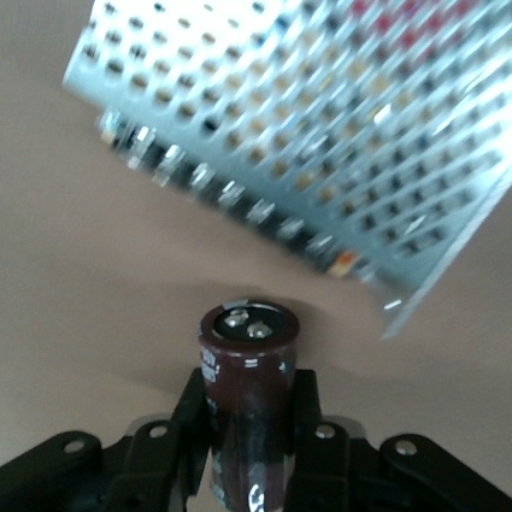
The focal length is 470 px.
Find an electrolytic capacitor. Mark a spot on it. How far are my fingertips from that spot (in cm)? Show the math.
Where the fingertips would meet: at (252, 412), depth: about 16.4 cm
Electrolytic capacitor: at (247, 406), depth: about 13.4 cm
Forward = object depth - fingertip depth = 13.4 - 16.4 = -3.0 cm
Right of the fingertips: about 0.0 cm
Down from the fingertips: about -1.3 cm
Total distance = sqrt(forward^2 + right^2 + down^2) = sqrt((-3.0)^2 + 0.0^2 + (-1.3)^2) = 3.3 cm
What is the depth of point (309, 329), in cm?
16.0
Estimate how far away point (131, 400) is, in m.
0.17
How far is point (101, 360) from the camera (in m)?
0.17
